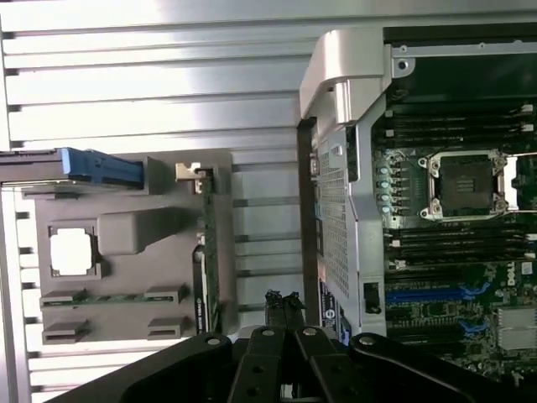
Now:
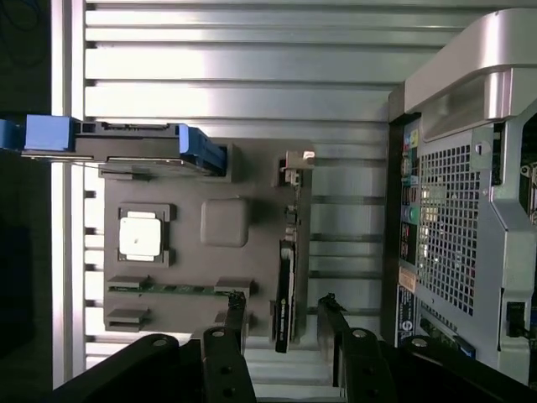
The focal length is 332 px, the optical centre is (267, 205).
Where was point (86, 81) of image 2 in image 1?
[9, 107]
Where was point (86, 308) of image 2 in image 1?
[26, 325]
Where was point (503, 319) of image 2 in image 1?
[362, 298]
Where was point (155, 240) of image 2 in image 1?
[86, 254]
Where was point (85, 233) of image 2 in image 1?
[20, 253]
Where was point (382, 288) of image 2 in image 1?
[303, 281]
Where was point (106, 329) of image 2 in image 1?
[44, 343]
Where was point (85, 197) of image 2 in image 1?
[17, 219]
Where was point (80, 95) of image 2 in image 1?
[4, 121]
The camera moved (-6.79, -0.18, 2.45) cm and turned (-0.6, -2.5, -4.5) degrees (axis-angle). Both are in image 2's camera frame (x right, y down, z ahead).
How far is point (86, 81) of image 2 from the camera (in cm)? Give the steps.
Match in image 1: (9, 107)
Lens distortion: small
Without the rotation = (9, 107) rotated by (0.6, 2.5, 4.5) degrees = (39, 88)
Shift in x = 39 - 86 = -47 px
Pixels from centre = 39 - 267 = -228 px
Depth = (focal length × move right - pixels from centre × move ahead) / shift = (332 × (-6.79) - (-228) × 2.45) / (-47) = (-2254.28 - (-558.6)) / (-47) = -1695.68 / (-47) = 36.1 cm
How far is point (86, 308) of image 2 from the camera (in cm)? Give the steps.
Match in image 1: (26, 325)
Lens distortion: small
Without the rotation = (26, 325) rotated by (0.6, 2.5, 4.5) degrees = (40, 299)
Shift in x = 40 - 86 = -46 px
Pixels from centre = 40 - 267 = -227 px
Depth = (focal length × move right - pixels from centre × move ahead) / shift = (332 × (-6.79) - (-227) × 2.45) / (-46) = (-2254.28 - (-556.15)) / (-46) = -1698.13 / (-46) = 36.9 cm
